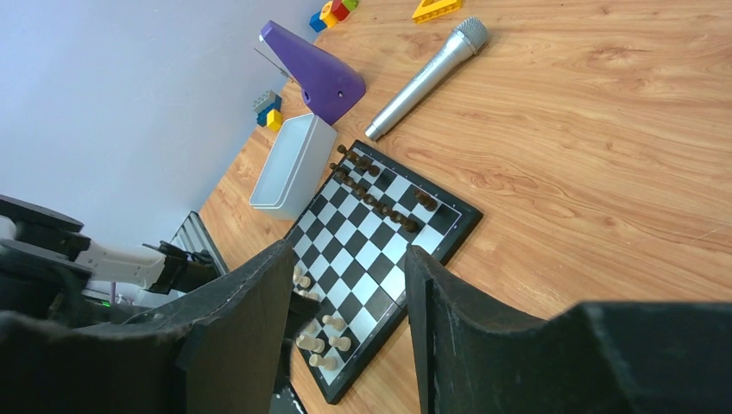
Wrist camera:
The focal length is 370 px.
(1) Estimate the distance from the fingertips to the chessboard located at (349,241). Answer in inches. No need to be exact. Number only.
Solution: 15
